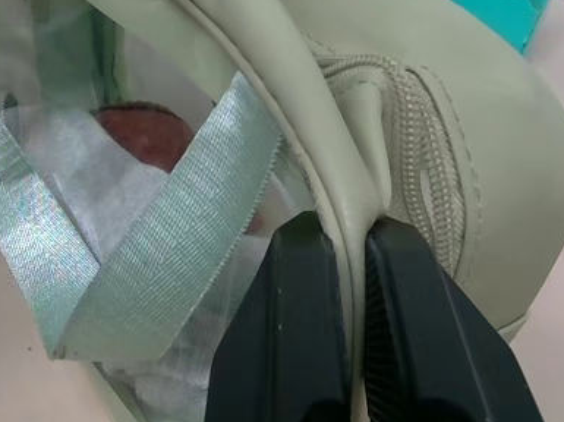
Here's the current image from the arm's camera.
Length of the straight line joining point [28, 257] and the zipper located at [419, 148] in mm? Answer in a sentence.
In the real scene, point [28, 257] and the zipper located at [419, 148] are separated by 118 millimetres, point to point.
